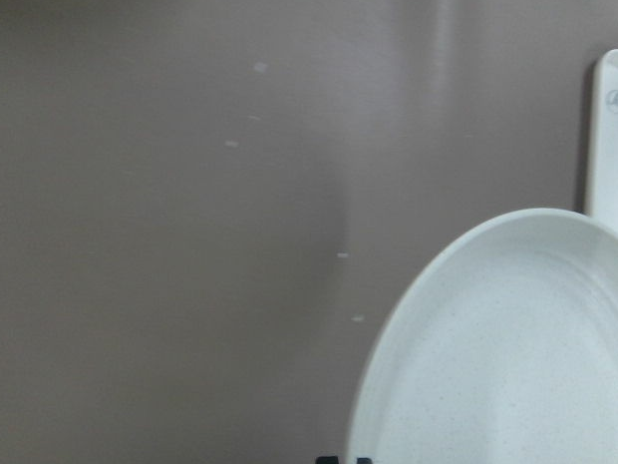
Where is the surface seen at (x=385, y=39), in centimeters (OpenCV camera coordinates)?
(5.8, -14.6, 35.2)

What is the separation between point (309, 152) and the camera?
32.0 centimetres

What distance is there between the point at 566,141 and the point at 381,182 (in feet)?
0.68

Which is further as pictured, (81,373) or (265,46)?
(265,46)

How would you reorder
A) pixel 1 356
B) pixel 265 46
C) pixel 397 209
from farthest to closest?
pixel 397 209 → pixel 265 46 → pixel 1 356

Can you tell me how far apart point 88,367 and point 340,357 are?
0.16 meters

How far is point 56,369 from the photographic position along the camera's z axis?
0.25 m

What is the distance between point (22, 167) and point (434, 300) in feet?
0.74

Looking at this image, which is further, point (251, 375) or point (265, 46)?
point (265, 46)

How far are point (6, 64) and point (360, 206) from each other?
22.9 centimetres

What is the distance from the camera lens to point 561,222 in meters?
0.20

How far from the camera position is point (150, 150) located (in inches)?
10.95

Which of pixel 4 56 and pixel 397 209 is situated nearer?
pixel 4 56

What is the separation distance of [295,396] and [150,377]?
0.09m

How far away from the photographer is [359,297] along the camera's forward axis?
0.33m

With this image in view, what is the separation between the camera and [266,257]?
302 millimetres

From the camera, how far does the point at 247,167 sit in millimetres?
302

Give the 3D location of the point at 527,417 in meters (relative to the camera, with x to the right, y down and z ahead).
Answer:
(0.095, 0.081, 0.201)

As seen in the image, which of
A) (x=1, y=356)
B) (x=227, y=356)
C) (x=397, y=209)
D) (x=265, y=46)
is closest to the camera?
(x=1, y=356)

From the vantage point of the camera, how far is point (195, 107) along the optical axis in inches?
11.45

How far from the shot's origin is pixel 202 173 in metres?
0.29

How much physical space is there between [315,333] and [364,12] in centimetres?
23.7

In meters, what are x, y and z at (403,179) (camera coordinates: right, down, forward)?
(0.071, -0.040, 0.350)
